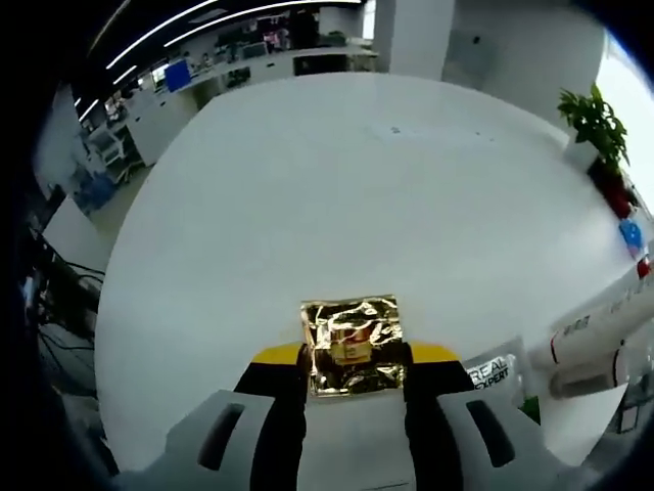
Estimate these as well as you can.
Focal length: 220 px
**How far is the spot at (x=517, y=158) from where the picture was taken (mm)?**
About 315 mm from the camera.

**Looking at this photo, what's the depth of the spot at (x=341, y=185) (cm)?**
About 23.0 cm.

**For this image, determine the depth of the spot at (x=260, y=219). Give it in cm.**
20.3 cm from the camera.

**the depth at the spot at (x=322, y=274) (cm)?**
Around 17.3 cm.

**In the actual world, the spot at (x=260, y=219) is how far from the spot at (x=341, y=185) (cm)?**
I'd say 9.5 cm.

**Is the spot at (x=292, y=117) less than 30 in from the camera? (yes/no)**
yes

